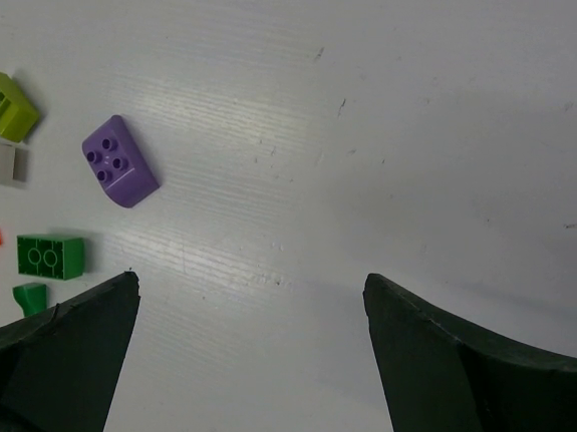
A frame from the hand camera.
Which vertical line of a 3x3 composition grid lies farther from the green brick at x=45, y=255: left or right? right
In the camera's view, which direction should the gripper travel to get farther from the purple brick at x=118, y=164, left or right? right
